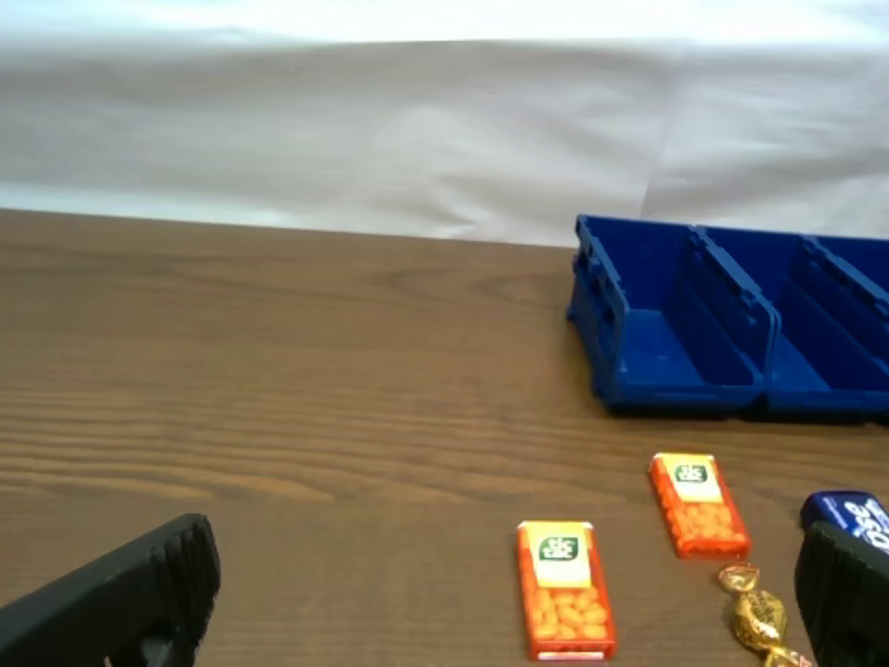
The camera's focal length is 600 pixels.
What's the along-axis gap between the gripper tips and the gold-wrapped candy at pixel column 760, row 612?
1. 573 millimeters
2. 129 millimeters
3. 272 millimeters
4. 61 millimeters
2
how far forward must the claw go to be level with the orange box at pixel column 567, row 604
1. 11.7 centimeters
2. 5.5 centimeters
1
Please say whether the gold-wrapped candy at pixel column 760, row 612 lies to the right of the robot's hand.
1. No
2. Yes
2
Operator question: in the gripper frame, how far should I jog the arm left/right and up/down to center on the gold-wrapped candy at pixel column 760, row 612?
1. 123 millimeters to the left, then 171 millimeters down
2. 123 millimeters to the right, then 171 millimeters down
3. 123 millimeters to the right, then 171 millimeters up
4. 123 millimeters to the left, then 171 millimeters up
2
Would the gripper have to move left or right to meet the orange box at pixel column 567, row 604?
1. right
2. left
1
